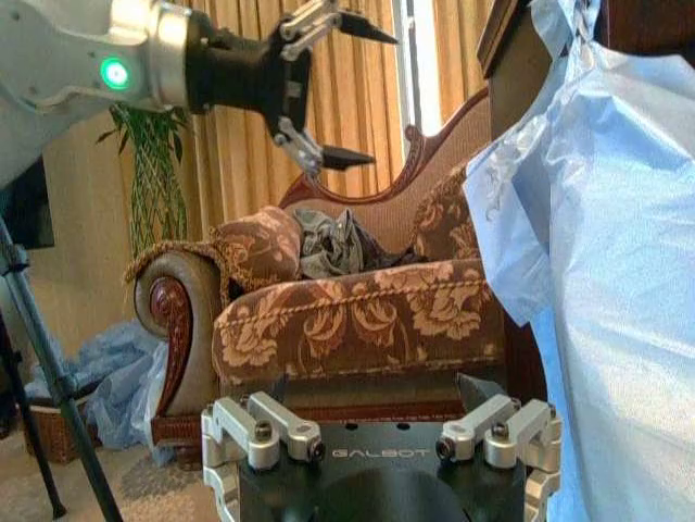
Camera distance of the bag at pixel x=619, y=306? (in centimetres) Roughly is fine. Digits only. 21
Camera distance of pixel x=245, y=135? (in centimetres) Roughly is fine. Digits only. 276
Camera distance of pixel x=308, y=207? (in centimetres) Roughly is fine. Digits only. 201
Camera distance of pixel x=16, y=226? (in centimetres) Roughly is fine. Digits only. 210
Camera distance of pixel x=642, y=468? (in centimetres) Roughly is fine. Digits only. 18
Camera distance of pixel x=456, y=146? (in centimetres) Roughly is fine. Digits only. 188
